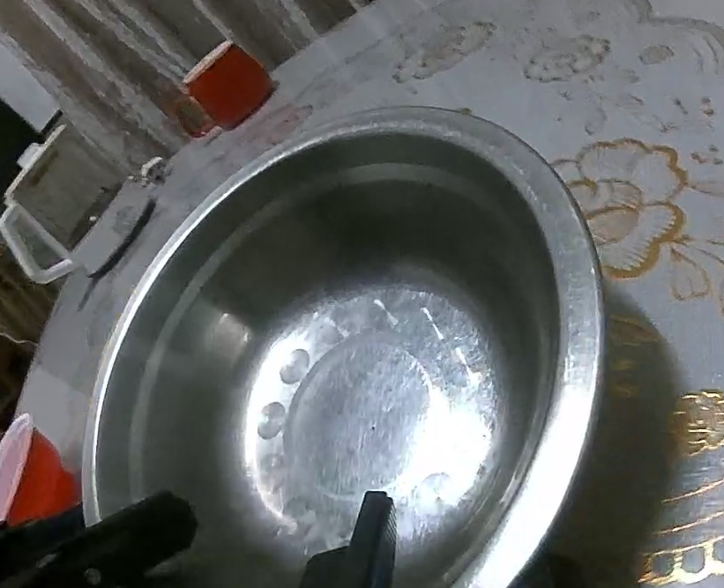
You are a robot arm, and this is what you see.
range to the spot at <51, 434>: 0.449 m
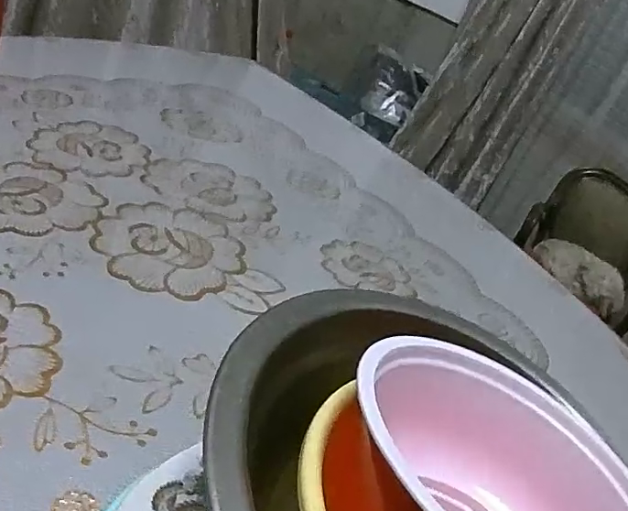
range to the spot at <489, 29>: 2.434 m
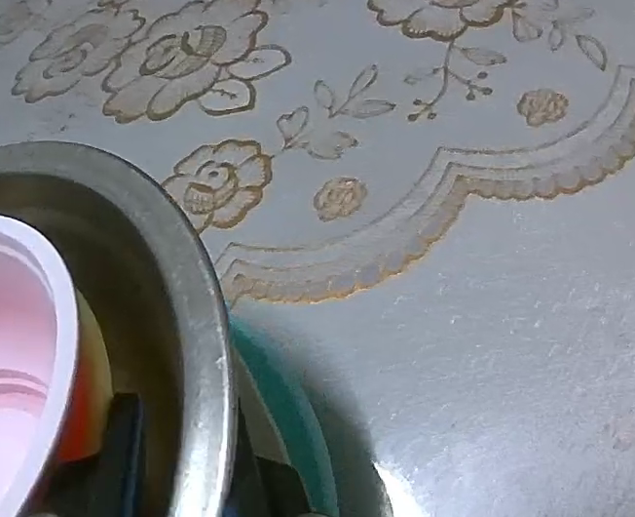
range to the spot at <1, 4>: 0.531 m
